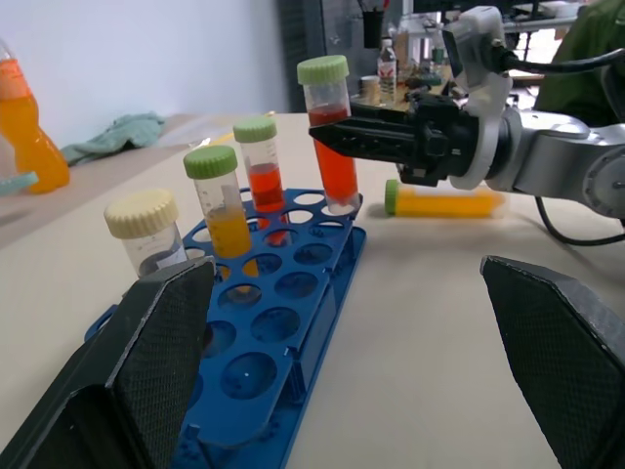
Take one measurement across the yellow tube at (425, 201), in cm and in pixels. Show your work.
Actual size ≈ 10.9 cm
Opposite edges: (385, 197), (497, 209)
Apparent size = √((497 − 385)² + (209 − 197)²) = 113 px
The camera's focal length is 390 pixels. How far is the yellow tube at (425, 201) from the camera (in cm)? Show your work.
Distance = focal length × actual size ÷ apparent size = 390 × 10.9 ÷ 113 = 37.6 cm
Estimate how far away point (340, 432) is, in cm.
20.2
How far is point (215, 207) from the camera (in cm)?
25.7
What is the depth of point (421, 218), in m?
0.385
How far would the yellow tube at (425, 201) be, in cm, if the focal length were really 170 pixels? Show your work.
Distance = focal length × actual size ÷ apparent size = 170 × 10.9 ÷ 113 = 16.4 cm
